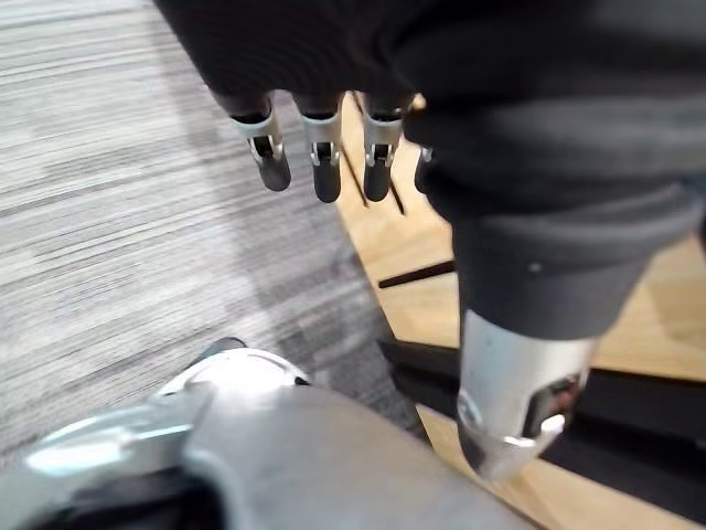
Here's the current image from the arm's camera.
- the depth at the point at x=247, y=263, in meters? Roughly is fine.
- 0.55 meters or so.
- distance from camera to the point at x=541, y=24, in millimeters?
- Maybe 38 millimeters.
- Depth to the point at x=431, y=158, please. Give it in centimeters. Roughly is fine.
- Somewhere near 6 centimeters.
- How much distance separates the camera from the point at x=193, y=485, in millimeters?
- Roughly 138 millimeters from the viewpoint.
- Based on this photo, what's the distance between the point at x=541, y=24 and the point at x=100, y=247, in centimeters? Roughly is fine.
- Close to 62 centimeters.
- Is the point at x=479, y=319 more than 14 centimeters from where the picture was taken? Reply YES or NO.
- NO.
